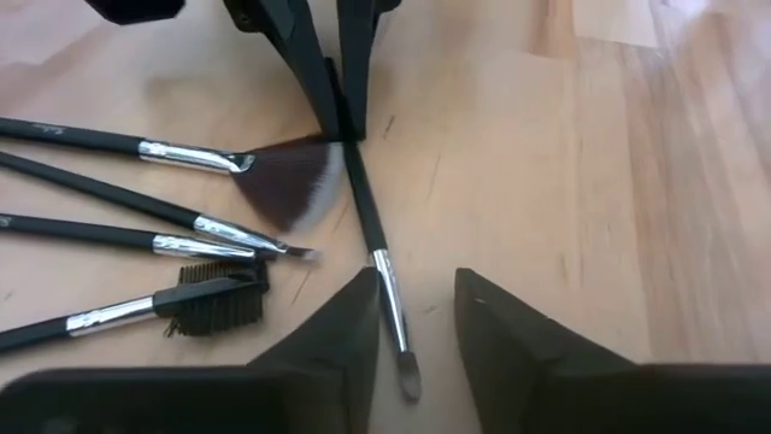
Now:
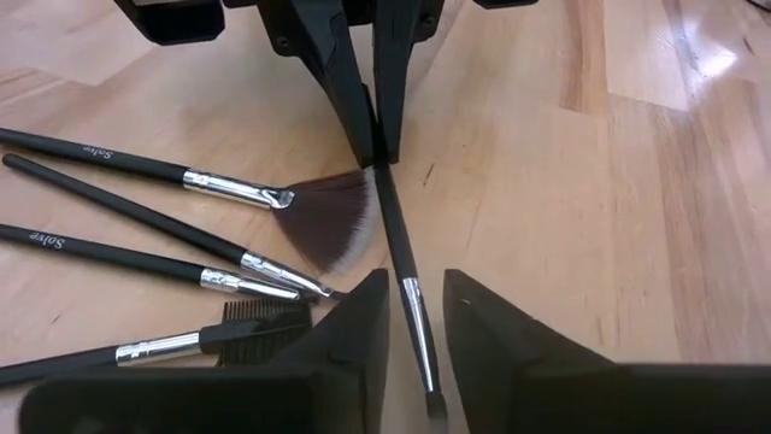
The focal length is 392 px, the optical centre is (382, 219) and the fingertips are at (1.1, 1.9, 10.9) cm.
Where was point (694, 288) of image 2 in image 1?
[658, 220]
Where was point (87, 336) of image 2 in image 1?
[39, 310]
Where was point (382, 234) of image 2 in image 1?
[348, 195]
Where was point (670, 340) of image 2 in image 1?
[633, 274]
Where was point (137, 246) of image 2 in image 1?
[88, 219]
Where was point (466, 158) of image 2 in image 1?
[428, 107]
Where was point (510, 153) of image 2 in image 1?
[473, 102]
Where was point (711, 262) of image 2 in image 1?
[676, 194]
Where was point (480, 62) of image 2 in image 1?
[444, 10]
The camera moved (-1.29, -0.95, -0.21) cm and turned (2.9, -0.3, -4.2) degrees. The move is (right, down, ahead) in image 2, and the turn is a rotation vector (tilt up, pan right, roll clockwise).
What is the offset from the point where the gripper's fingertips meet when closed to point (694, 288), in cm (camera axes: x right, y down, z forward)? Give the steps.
Same point in image 1: (658, 220)
Lens distortion: small
With the camera's turn undone = (658, 220) rotated by (-2.9, 0.3, 4.2) degrees = (660, 260)
Parallax in x = 660 − 694 = -34 px
Pixels from centre = 660 − 382 = 278 px
Depth = (focal length × move right − pixels from centre × move ahead) ÷ parallax = (392 × (-1.29) − 278 × (-0.21)) ÷ (-34) = (-505.68 − (-58.38)) ÷ (-34) = -447.3 ÷ (-34) = 13.2 cm
Right of the camera ≈ 10.7 cm
Down from the camera ≈ 2.4 cm
From the fingertips = (right, down, depth) − fingertips = (10.7, 2.4, 13.2) − (1.1, 1.9, 10.9) = (9.6, 0.5, 2.3) cm
Would closing now pinch that exact spot? no
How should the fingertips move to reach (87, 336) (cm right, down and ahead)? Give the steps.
Same point in image 1: (39, 310)
Lens distortion: small
With the camera's turn undone = (39, 310) rotated by (-2.9, 0.3, 4.2) degrees = (32, 305)
Parallax in x = 32 − 87 = -55 px
Pixels from centre = 32 − 382 = -350 px
Depth = (focal length × move right − pixels from centre × move ahead) ÷ parallax = (392 × (-1.29) − (-350) × (-0.21)) ÷ (-55) = (-505.68 − 73.5) ÷ (-55) = -579.18 ÷ (-55) = 10.5 cm
Right of the camera = (x − centre x) × depth ÷ focal length = (87 − 382) × 10.5 ÷ 392 = -7.9 cm
Down from the camera = (y − centre y) × depth ÷ focal length = (336 − 219) × 10.5 ÷ 392 = 3.1 cm
From the fingertips = (right, down, depth) − fingertips = (-7.9, 3.1, 10.5) − (1.1, 1.9, 10.9) = (-9.0, 1.2, -0.4) cm
Would closing now pinch that exact spot? no
